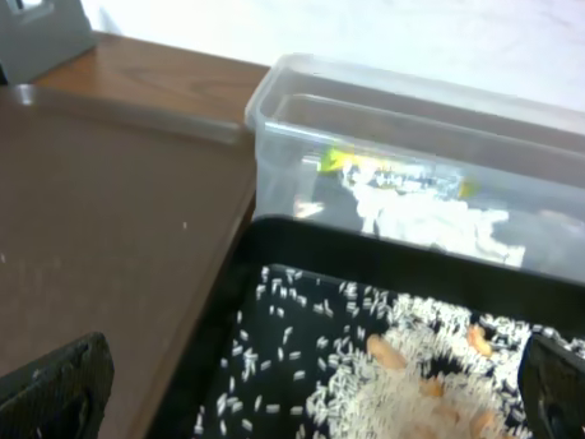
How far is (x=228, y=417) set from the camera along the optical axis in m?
0.217

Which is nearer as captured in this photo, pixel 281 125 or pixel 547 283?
pixel 281 125

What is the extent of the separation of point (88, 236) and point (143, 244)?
0.040 m

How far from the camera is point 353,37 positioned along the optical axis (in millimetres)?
520

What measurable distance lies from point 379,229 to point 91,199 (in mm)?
225

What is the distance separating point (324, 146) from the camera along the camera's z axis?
244 millimetres

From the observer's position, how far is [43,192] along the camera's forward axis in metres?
0.333

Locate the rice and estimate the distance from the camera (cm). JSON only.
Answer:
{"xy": [417, 374], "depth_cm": 24.5}

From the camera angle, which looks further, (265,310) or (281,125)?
(265,310)

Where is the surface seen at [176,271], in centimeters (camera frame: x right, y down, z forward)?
(-7.8, 3.5, 28.4)

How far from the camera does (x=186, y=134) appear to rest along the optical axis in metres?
0.416

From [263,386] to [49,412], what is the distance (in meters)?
0.168

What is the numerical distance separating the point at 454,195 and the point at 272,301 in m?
0.144

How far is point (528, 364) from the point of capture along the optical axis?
3.55 inches

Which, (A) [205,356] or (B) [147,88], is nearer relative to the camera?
(A) [205,356]

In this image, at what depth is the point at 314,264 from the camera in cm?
29.5

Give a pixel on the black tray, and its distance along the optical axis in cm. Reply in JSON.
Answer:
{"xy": [236, 299], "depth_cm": 27.1}

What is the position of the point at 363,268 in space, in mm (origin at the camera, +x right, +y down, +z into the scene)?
(50, 34, 289)

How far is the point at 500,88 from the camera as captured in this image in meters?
0.519
